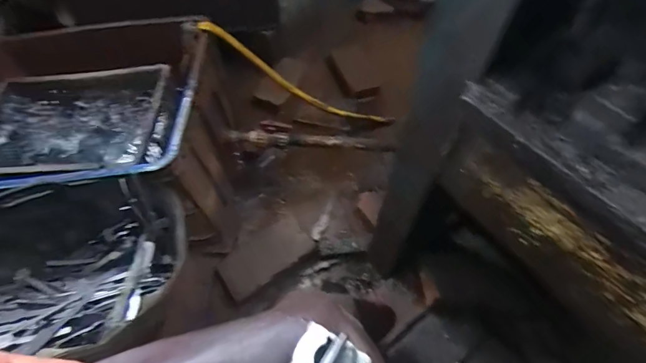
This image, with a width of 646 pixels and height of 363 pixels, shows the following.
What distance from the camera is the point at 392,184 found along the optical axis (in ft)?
2.314

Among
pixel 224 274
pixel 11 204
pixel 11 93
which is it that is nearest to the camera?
pixel 11 204

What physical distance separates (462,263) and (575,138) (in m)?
0.573

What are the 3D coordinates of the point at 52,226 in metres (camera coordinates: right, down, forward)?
(-0.537, 0.090, 0.712)

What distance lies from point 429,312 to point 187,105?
72.1cm

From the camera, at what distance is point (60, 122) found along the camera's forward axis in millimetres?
1024

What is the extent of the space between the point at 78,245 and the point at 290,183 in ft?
1.850

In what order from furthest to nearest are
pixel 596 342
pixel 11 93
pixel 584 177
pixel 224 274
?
pixel 11 93 → pixel 224 274 → pixel 596 342 → pixel 584 177

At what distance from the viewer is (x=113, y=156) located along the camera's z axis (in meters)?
0.865

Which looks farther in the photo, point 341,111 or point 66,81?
point 341,111

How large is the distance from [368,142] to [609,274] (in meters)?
0.690

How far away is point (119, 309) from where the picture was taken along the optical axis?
631 mm

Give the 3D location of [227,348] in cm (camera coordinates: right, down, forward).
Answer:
(-10.8, 19.0, 41.0)

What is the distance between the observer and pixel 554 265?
78.2cm

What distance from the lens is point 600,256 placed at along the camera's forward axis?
376mm

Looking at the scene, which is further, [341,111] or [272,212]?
[341,111]

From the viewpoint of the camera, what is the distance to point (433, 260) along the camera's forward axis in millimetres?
869

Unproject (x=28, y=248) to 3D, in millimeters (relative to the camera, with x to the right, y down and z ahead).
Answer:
(-569, 130, 694)

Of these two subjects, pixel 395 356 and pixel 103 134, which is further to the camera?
pixel 103 134

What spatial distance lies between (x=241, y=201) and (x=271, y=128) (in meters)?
0.254

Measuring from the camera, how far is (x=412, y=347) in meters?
0.808

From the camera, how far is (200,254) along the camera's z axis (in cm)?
93.2

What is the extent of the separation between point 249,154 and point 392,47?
762 millimetres
